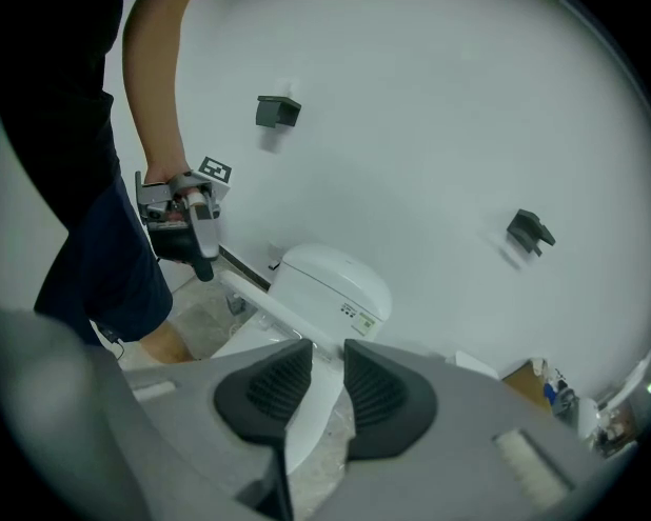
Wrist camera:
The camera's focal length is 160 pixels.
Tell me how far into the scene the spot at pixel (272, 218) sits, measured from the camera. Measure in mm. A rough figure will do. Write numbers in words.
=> Eight hundred thirty-six millimetres
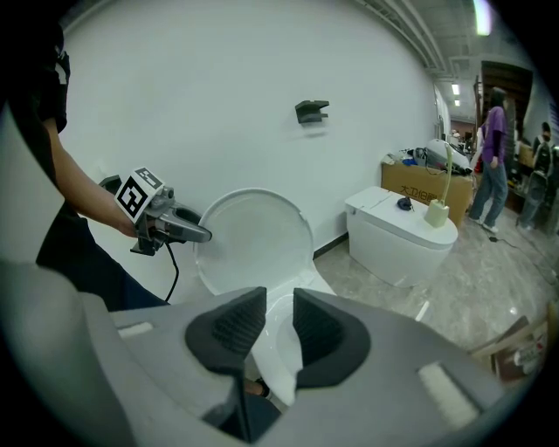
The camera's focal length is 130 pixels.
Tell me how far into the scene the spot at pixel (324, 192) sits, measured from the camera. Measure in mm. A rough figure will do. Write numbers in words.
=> Eight hundred ninety-three millimetres
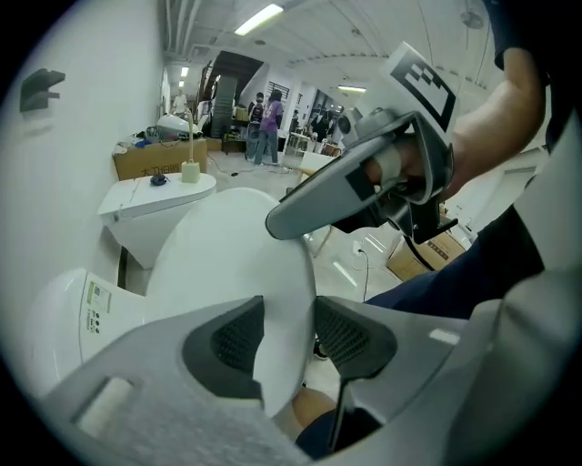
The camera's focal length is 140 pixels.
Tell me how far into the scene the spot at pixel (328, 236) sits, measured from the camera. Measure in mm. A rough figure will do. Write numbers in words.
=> Nine hundred ninety-three millimetres
